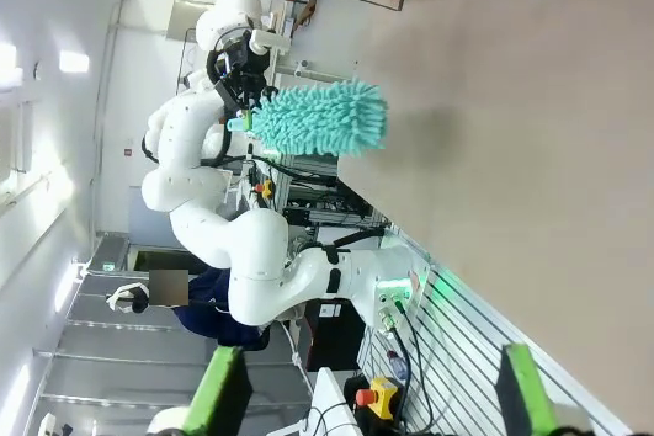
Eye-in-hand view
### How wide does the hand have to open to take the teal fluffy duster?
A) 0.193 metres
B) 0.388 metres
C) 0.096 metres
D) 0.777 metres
C

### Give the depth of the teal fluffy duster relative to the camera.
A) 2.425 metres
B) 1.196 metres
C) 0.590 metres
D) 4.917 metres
C

